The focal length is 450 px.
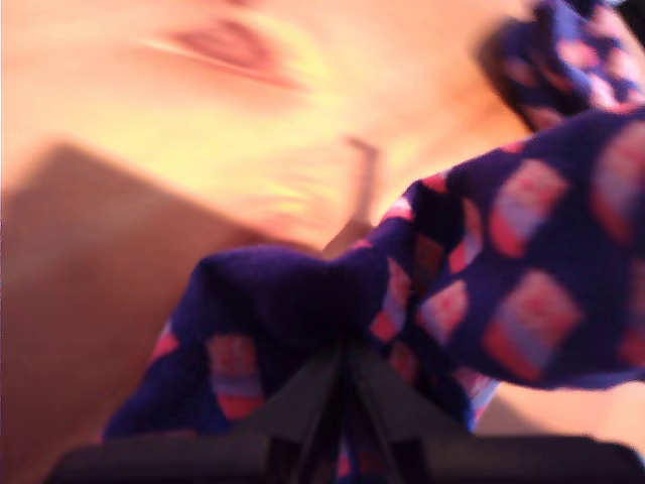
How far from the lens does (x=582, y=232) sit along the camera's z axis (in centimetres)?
8.7

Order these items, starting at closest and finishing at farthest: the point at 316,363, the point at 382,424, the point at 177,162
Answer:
1. the point at 382,424
2. the point at 316,363
3. the point at 177,162

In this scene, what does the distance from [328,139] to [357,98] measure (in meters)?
0.03

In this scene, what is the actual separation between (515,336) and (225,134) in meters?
0.11

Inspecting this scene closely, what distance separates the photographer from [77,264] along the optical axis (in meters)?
0.12

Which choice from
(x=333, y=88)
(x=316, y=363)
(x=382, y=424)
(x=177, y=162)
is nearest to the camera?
(x=382, y=424)

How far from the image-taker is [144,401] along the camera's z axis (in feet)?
0.37

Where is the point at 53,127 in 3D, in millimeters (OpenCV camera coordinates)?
(-80, -35, 131)

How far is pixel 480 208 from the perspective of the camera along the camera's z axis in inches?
4.45

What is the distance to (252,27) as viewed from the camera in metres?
0.18

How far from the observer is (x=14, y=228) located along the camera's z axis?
11.8cm

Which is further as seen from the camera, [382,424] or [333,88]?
[333,88]

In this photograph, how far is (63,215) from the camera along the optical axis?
0.12 m

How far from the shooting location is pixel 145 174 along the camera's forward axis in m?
0.14

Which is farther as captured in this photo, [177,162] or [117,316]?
[177,162]

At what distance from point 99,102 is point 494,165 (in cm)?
11.7

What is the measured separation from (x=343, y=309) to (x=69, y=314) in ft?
0.23

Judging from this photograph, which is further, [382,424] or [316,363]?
[316,363]

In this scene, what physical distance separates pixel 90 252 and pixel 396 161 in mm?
124

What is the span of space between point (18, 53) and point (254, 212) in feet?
0.27

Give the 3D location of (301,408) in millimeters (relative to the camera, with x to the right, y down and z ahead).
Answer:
(-6, 31, 88)

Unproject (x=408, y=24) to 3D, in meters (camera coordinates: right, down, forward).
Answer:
(0.038, -0.115, 0.232)

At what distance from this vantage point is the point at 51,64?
136 mm
